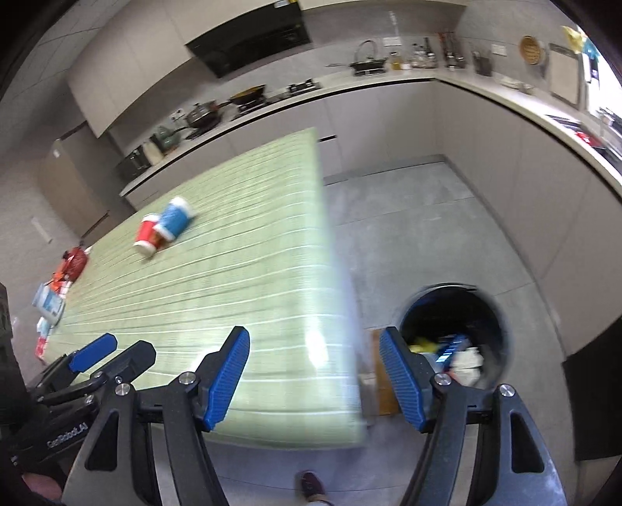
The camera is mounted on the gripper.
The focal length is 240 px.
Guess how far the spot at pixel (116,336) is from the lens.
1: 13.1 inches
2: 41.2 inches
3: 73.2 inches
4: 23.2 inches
1
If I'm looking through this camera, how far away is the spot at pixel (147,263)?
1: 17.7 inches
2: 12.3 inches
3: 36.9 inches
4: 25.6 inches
1
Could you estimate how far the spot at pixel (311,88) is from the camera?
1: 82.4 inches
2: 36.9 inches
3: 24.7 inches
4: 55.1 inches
4
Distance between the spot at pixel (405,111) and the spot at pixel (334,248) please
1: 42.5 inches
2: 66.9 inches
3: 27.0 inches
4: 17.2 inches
2
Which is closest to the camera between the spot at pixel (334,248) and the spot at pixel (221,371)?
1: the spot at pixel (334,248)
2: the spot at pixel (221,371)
2
